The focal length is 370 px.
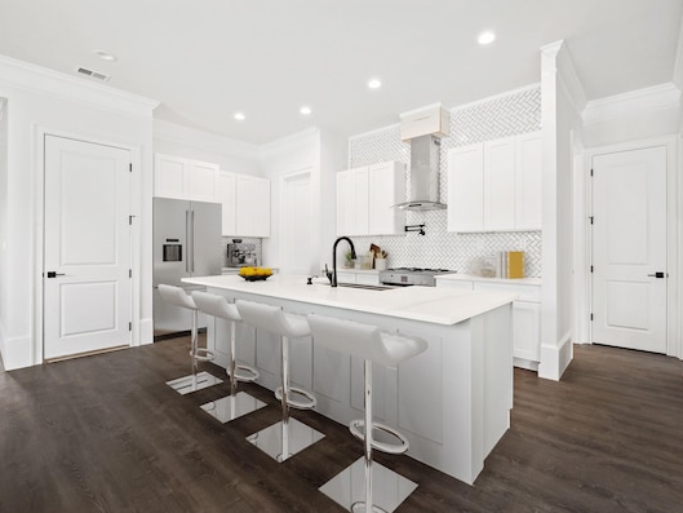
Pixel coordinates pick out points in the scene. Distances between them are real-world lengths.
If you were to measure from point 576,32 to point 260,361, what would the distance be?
373 centimetres

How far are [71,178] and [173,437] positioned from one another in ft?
10.3

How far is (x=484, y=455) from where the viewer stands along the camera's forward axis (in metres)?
1.96

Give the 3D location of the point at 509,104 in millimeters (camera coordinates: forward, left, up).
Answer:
(4123, -1897, 1716)

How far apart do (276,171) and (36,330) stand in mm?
3854

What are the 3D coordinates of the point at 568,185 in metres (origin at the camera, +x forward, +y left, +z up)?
(3.70, -2.32, 0.72)

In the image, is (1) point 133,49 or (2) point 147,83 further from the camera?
(2) point 147,83

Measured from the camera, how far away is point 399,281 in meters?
4.42

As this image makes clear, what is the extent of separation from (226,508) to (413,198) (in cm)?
378

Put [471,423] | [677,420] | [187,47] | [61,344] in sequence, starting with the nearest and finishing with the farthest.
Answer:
[471,423] < [677,420] < [187,47] < [61,344]

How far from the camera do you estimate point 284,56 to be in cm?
344

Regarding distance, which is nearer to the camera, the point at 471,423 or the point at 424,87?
the point at 471,423

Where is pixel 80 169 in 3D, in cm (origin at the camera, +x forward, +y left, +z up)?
(401, 279, 93)

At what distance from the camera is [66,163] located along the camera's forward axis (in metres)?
3.93

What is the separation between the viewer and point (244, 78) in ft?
12.8

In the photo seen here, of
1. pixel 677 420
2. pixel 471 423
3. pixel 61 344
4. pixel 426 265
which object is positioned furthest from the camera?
pixel 426 265

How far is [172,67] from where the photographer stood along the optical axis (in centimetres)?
365

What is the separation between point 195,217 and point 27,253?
182cm

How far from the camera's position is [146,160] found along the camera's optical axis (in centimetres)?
449

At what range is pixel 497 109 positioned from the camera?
421cm

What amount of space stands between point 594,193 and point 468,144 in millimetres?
1604

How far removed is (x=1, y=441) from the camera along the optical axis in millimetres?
2248

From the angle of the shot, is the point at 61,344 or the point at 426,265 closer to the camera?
the point at 61,344
